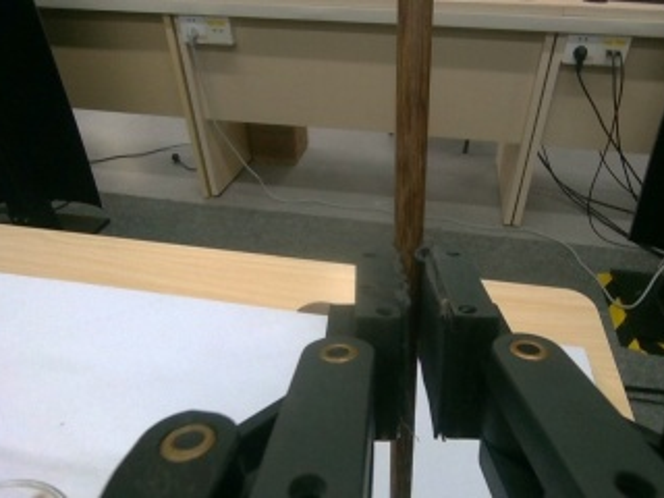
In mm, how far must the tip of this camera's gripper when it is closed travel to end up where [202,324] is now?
300

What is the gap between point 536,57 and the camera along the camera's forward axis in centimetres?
130.5

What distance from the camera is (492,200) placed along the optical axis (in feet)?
5.987

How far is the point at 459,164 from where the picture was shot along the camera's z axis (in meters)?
2.091

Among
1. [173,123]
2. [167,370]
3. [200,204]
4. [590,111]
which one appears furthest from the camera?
[173,123]

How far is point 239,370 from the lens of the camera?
0.339 meters

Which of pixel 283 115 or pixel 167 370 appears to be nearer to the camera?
pixel 167 370

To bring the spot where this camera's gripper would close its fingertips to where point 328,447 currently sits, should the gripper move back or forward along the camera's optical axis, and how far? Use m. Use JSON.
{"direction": "back", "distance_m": 0.061}

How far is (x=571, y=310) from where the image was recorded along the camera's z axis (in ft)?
1.306

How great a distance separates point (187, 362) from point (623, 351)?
1257 millimetres

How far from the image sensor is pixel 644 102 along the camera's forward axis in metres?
1.286

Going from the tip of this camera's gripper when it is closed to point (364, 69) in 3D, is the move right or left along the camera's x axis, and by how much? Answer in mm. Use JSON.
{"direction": "right", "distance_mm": 88}

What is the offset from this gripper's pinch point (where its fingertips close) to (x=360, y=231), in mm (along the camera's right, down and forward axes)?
(89, -72, 1558)

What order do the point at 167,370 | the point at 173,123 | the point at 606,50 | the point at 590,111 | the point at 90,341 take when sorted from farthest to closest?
the point at 173,123
the point at 590,111
the point at 606,50
the point at 90,341
the point at 167,370

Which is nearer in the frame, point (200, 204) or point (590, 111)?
point (590, 111)

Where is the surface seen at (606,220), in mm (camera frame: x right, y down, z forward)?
(1055, -108, 1648)

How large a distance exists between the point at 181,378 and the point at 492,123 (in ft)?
4.600

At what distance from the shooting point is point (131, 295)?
41.3 cm

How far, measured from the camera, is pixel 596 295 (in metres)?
1.332

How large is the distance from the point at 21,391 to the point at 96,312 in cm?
8.1

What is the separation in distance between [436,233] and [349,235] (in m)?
0.322

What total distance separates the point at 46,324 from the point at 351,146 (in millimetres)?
2025

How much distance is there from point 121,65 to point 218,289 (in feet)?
5.071

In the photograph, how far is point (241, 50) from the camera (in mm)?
1513

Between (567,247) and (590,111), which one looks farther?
(567,247)

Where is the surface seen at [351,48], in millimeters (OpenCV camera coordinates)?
(64, -631, 1418)

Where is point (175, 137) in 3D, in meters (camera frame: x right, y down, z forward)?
(-0.816, -0.583, 2.436)
